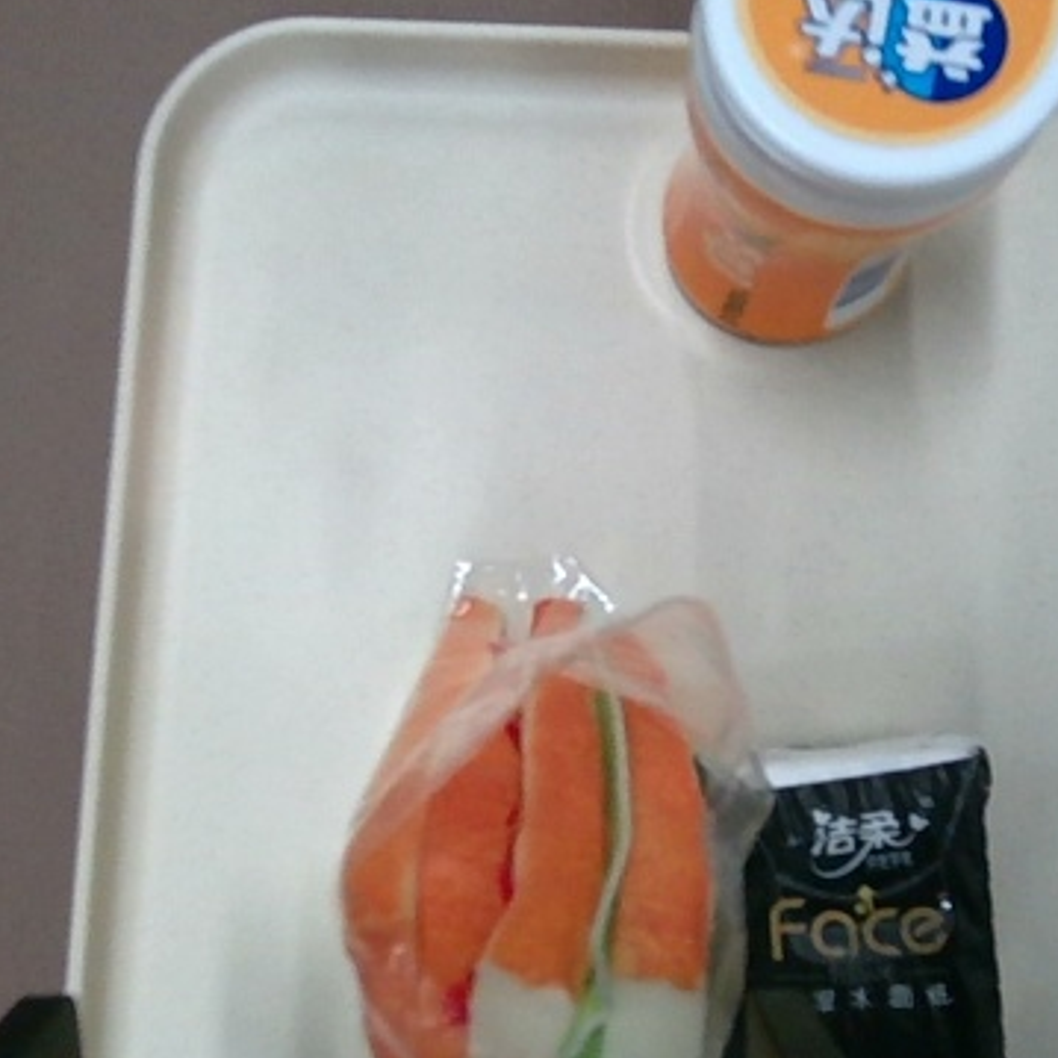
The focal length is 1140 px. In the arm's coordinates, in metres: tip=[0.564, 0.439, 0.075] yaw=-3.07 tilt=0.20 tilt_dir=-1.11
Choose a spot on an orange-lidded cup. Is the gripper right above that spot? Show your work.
Orange-lidded cup: at (885, 51)
Spot straight below the gripper: (425, 1004)
Offset right in the picture ≈ 0.066 m
Offset up in the picture ≈ 0.129 m
Picture right, in the arm's axes = (cos(yaw), sin(yaw)) = (cos(-3.07), sin(-3.07)) = (-0.997, -0.072)
Picture up, in the arm's axes = (-sin(yaw), cos(yaw)) = (0.072, -0.997)
Move = offset right · picture right + offset up · picture up = 0.066 · (-0.997, -0.072) + 0.129 · (0.072, -0.997) = (-0.057, -0.133) m
Target = tip + move = (0.564, 0.439) + (-0.057, -0.133) = (0.507, 0.306) m
Length of the move = √((-0.057)² + (-0.133)²) = 0.145 m
Lined up (within 0.02 m)? 0.145 ≥ 0.02, so no
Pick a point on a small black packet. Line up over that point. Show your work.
Small black packet: at (867, 870)
Spot straight below the gripper: (425, 1004)
Offset right in the picture ≈ 0.072 m
Offset up in the picture ≈ 0.009 m
Picture right, in the arm's axes = (cos(yaw), sin(yaw)) = (cos(-3.07), sin(-3.07)) = (-0.997, -0.072)
Picture up, in the arm's axes = (-sin(yaw), cos(yaw)) = (0.072, -0.997)
Move = offset right · picture right + offset up · picture up = 0.072 · (-0.997, -0.072) + 0.009 · (0.072, -0.997) = (-0.071, -0.014) m
Target = tip + move = (0.564, 0.439) + (-0.071, -0.014) = (0.493, 0.425) m
Length of the move = √((-0.071)² + (-0.014)²) = 0.072 m
Lined up before the move (within 0.02 m)? 0.072 ≥ 0.02, so no
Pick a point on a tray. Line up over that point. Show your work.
Tray: at (1030, 517)
Spot straight below the gripper: (425, 1004)
Offset right in the picture ≈ 0.114 m
Offset up in the picture ≈ 0.074 m
Picture right, in the arm's axes = (cos(yaw), sin(yaw)) = (cos(-3.07), sin(-3.07)) = (-0.997, -0.072)
Picture up, in the arm's axes = (-sin(yaw), cos(yaw)) = (0.072, -0.997)
Move = offset right · picture right + offset up · picture up = 0.114 · (-0.997, -0.072) + 0.074 · (0.072, -0.997) = (-0.108, -0.082) m
Target = tip + move = (0.564, 0.439) + (-0.108, -0.082) = (0.456, 0.357) m
Length of the move = √((-0.108)² + (-0.082)²) = 0.136 m
Lined up before the move (within 0.02 m)? 0.136 ≥ 0.02, so no
